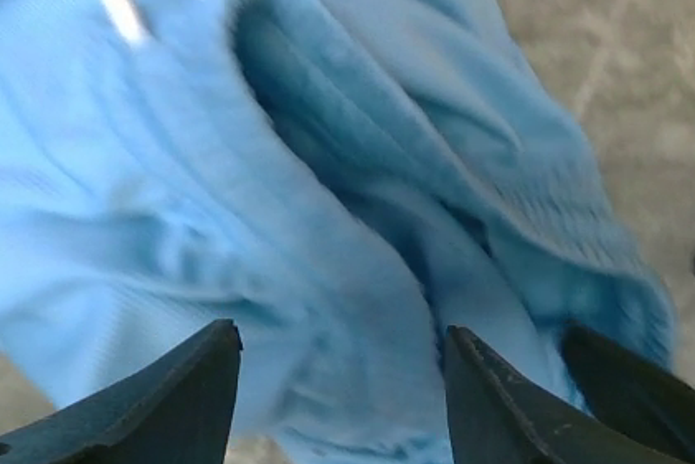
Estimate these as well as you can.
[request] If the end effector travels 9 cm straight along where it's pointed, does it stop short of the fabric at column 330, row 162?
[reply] no
